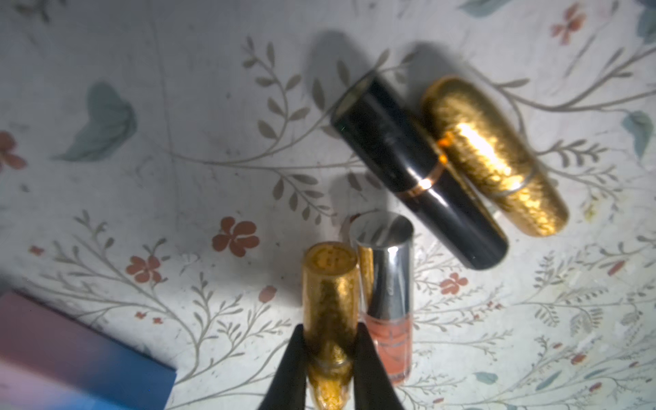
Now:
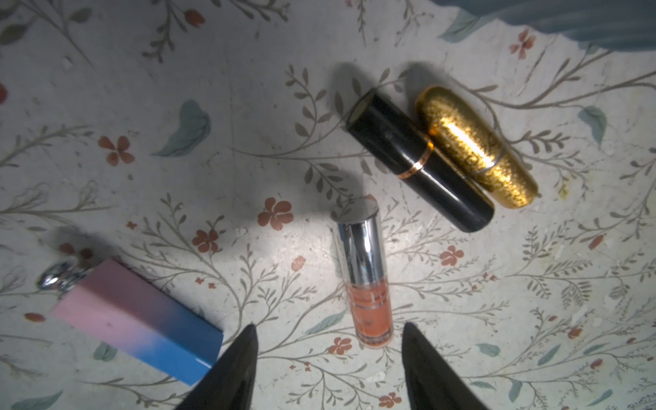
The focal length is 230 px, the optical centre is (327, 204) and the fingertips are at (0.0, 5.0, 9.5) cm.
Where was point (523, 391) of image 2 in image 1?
out of view
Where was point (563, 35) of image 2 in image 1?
[621, 15]
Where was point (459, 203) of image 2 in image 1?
[473, 234]
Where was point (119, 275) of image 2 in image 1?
[27, 316]
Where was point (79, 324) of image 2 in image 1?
out of view
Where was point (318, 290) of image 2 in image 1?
[292, 323]
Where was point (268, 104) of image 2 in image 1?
[219, 92]
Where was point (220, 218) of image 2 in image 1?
[161, 241]
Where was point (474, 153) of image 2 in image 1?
[497, 172]
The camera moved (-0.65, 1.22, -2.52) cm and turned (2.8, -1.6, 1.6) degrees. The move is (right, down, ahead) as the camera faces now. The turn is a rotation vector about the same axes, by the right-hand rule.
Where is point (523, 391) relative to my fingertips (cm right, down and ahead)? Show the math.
Match in image 1: out of view, so can't triangulate
Estimated depth ≈ 19.9 cm
Right of the camera ≈ 17.0 cm
Down from the camera ≈ 15.1 cm
Offset = (right, down, depth) - fingertips = (17.0, 15.1, 19.9) - (0.0, 5.0, 9.5) = (17.0, 10.1, 10.4) cm
Would the fingertips close on that exact spot? no
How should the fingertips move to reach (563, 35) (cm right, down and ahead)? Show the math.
Match in image 1: (621, 15)
Lens distortion: small
With the camera's turn undone = (621, 15) rotated by (-2.8, 1.6, -1.6) degrees = (621, 19)
Disparity in x = 621 - 563 = 58 px
Pixels from centre = 621 - 327 = 294 px
Depth = (focal length · move right - pixels from centre · move ahead) / disparity = (230 · (-0.65) - 294 · (-2.52)) / 58 = (-149.5 - (-740.88)) / 58 = 591.38 / 58 = 10.2 cm
Right of the camera ≈ 10.5 cm
Down from the camera ≈ -7.1 cm
Offset = (right, down, depth) - fingertips = (10.5, -7.1, 10.2) - (0.0, 5.0, 9.5) = (10.5, -12.1, 0.7) cm
Would the fingertips close on that exact spot? no
